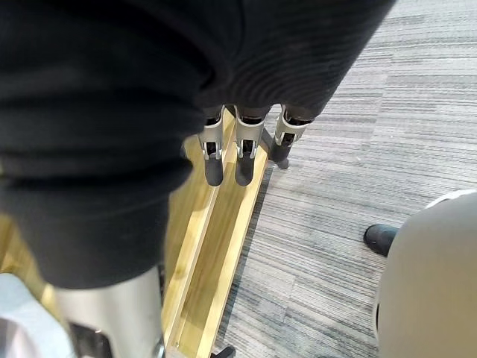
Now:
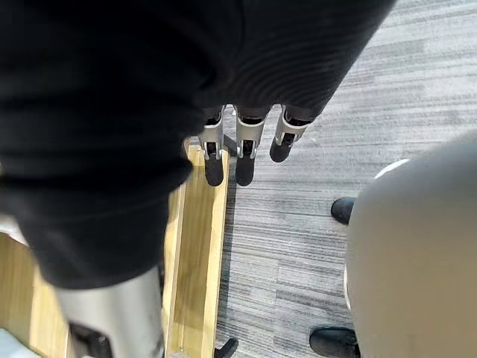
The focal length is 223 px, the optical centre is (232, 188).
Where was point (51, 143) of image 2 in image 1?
on the gripper
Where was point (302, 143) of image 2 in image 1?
[344, 159]
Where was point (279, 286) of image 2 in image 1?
[291, 303]
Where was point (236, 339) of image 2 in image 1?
[234, 349]
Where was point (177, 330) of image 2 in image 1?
[178, 324]
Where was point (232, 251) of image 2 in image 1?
[249, 257]
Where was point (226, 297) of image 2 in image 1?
[233, 303]
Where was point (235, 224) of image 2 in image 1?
[257, 230]
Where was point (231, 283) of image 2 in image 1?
[240, 289]
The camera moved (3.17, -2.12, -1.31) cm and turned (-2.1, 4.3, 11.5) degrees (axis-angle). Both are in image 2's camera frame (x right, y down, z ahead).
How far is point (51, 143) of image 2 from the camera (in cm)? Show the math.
Same point in image 1: it moves with the camera, so can't triangulate
Depth by eye ≈ 4.1 cm
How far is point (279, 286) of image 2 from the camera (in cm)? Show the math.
Same point in image 1: (291, 303)
Lens distortion: small
Corrected for the turn = (291, 303) rotated by (2.1, -4.3, -11.5) degrees = (293, 279)
Disparity in x = 293 - 279 = 14 px
Pixels from centre = 293 - 232 = 61 px
Depth = (focal length × move right - pixels from centre × move ahead) / disparity = (223 × 3.17 - 61 × (-1.31)) / 14 = (706.91 - (-79.91)) / 14 = 786.82 / 14 = 56.2 cm
